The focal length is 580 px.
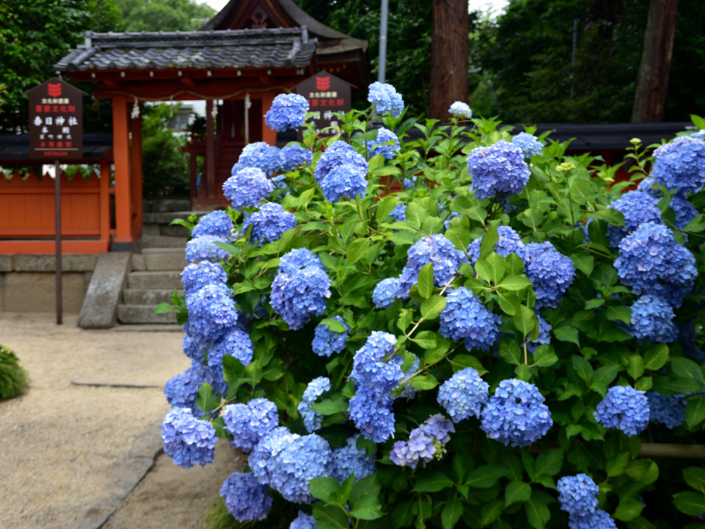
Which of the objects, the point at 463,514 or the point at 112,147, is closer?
the point at 463,514

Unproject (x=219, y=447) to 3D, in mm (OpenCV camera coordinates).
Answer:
(-763, 1045, 3296)

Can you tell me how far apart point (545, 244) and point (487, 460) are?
610 millimetres

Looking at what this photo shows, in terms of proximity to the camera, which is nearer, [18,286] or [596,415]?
[596,415]

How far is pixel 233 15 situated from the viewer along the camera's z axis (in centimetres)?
1245

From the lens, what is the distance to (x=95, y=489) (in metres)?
2.75

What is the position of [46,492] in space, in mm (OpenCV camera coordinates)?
(-1460, 1086, 2734)

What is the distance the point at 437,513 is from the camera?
157cm

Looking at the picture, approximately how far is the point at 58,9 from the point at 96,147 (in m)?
4.31

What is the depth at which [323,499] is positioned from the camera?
148cm

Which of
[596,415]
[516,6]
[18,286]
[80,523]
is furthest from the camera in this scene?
[516,6]

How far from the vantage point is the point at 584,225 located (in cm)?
204

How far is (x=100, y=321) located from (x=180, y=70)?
356 centimetres

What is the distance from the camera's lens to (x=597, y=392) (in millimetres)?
1509

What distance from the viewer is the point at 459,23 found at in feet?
27.2

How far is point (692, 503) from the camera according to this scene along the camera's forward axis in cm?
154

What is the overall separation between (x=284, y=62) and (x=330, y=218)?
6451mm

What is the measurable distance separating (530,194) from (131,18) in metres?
32.2

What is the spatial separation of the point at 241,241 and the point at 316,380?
1.98 ft

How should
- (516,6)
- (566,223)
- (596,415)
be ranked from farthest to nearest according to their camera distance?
(516,6) → (566,223) → (596,415)

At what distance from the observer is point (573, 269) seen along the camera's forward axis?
1611mm

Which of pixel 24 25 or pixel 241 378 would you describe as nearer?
pixel 241 378

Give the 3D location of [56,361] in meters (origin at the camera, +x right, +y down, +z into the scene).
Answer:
(-2.69, 0.88, 5.21)
